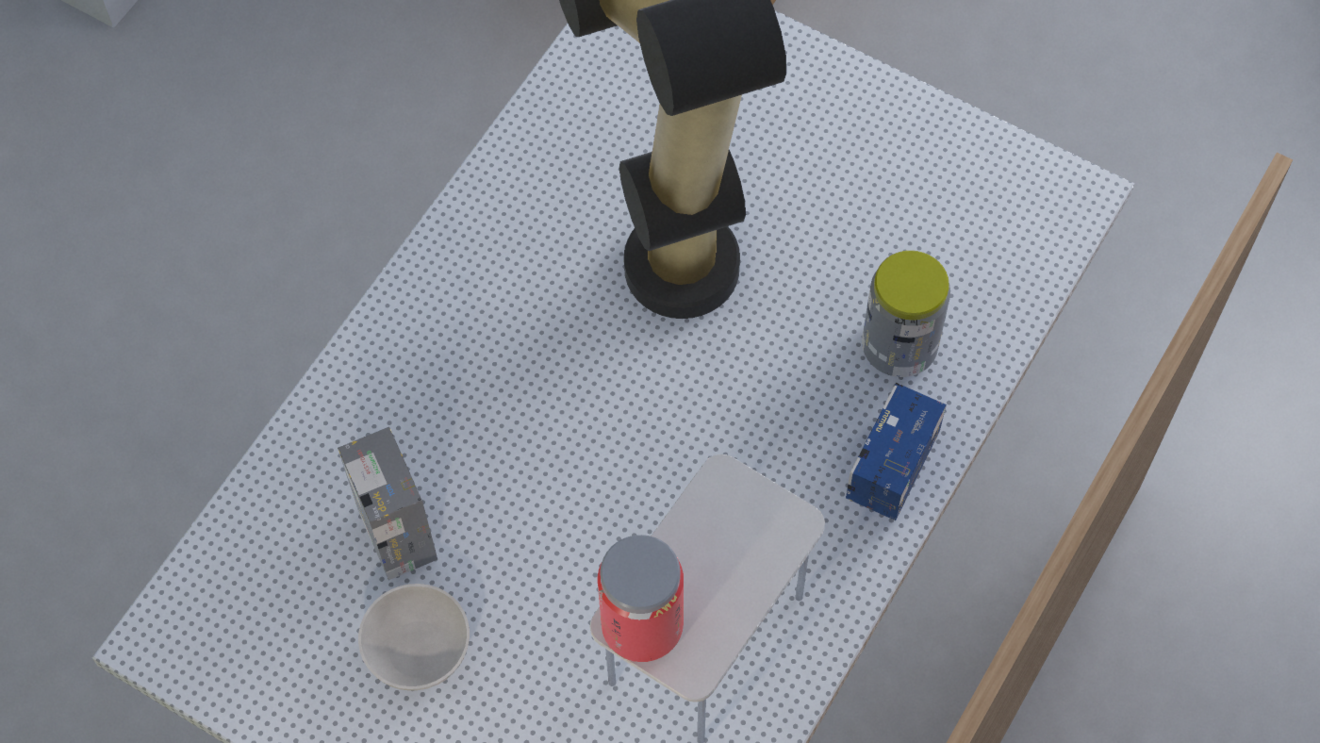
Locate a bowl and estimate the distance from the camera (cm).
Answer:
(414, 636), 242.1 cm

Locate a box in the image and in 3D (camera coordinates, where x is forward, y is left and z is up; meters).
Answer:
(895, 451), at (2.442, -0.260, -0.088)

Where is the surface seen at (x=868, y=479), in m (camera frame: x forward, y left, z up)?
(2.427, -0.229, -0.118)

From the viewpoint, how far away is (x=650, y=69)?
2.115 meters

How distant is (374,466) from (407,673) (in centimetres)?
23.9

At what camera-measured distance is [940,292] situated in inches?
95.98

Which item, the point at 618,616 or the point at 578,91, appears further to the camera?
the point at 578,91

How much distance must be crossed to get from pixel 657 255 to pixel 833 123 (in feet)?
1.071

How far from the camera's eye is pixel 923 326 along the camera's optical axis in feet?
8.032

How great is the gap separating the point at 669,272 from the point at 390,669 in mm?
557

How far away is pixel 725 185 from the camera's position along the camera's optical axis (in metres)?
2.424

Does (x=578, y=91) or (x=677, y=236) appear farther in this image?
(x=578, y=91)

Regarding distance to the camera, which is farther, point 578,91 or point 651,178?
point 578,91

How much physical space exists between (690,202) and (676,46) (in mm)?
374

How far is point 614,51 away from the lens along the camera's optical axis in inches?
109.02

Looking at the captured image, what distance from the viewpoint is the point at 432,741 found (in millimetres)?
2372

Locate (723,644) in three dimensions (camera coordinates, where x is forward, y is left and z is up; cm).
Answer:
(221.0, -6.4, -27.3)

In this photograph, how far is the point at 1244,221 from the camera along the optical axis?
8.070 ft

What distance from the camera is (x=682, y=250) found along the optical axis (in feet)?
8.227
